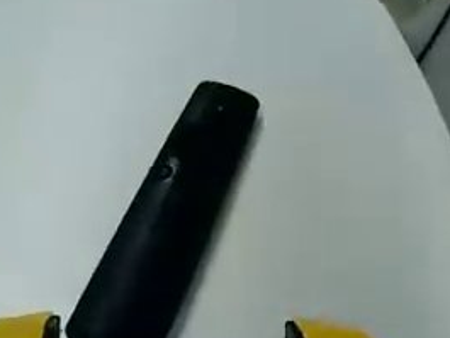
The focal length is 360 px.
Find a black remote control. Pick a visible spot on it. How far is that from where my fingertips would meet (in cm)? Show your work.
Where the fingertips would meet: pixel (172, 282), depth ≈ 12.4 cm
Black remote control: pixel (121, 320), depth ≈ 12.4 cm
Ahead = object depth − fingertip depth = 12.4 − 12.4 = 0.0 cm
Right of the fingertips ≈ -1.9 cm
Down from the fingertips ≈ 1.7 cm
Distance = √(ahead² + right² + down²) = √(0.0² + (-1.9)² + 1.7²) = 2.5 cm
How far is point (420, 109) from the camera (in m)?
0.224
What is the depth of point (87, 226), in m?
0.163
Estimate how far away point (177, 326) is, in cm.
13.9
